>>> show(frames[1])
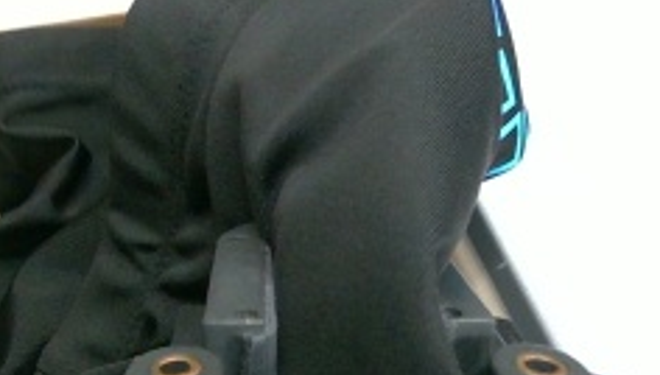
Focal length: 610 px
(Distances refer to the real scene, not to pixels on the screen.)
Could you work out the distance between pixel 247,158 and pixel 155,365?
roughly 39 millimetres
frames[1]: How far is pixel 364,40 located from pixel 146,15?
roughly 64 millimetres
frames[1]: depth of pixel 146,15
roughly 135 millimetres
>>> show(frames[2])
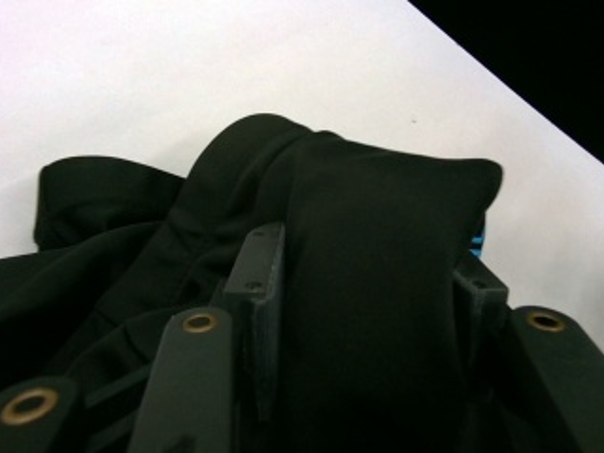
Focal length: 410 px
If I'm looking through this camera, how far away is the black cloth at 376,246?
roughly 93 millimetres
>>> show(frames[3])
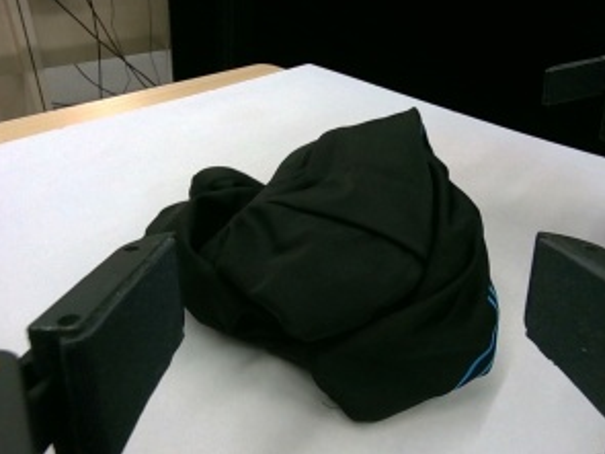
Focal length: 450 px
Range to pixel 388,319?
roughly 202 millimetres
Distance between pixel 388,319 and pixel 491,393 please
roughly 86 millimetres
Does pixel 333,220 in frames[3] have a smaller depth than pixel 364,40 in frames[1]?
no
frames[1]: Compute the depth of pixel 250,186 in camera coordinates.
roughly 98 millimetres
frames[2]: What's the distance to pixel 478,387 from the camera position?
roughly 78 millimetres
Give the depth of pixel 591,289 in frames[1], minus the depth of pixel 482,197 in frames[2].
193 millimetres
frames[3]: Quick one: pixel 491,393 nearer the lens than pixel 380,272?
no
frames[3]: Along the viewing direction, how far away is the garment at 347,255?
roughly 205 millimetres
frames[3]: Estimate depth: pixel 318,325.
roughly 197 millimetres
